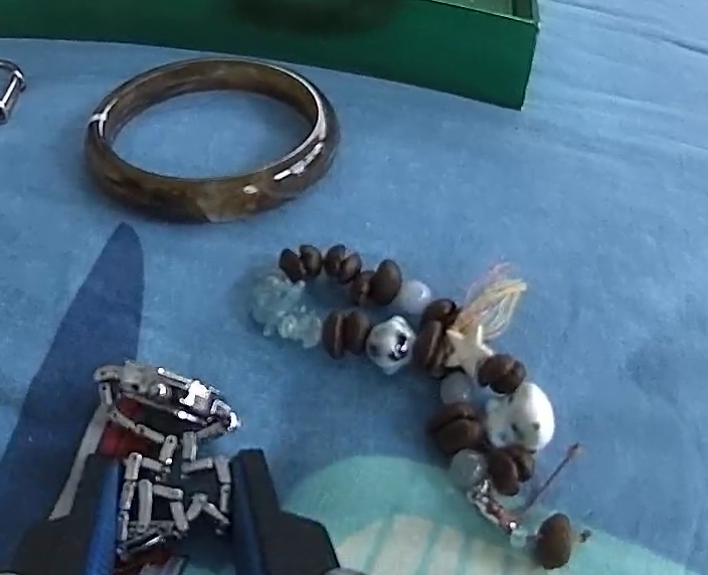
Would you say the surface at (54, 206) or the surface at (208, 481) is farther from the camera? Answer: surface at (54, 206)
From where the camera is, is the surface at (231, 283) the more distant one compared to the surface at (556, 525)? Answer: Yep
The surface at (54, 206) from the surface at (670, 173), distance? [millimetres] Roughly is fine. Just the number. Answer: 206
